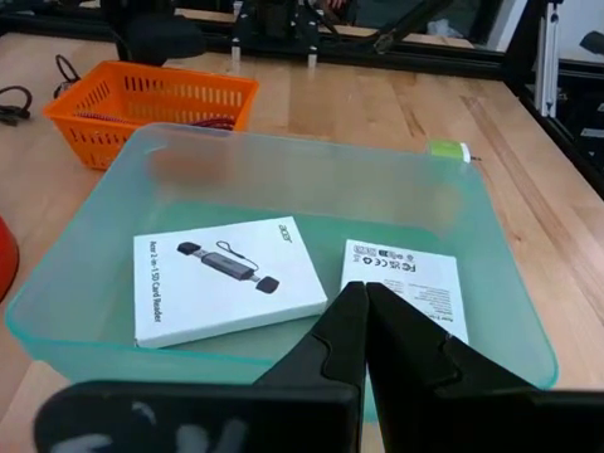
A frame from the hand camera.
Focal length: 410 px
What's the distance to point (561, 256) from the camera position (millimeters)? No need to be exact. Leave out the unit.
334
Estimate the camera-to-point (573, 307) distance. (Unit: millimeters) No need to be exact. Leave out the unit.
294
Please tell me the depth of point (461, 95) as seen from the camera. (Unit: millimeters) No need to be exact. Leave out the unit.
555
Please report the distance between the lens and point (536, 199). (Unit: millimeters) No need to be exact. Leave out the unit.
391
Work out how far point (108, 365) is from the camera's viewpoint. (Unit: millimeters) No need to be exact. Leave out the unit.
186
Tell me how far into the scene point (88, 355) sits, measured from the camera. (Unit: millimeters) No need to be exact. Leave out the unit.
179
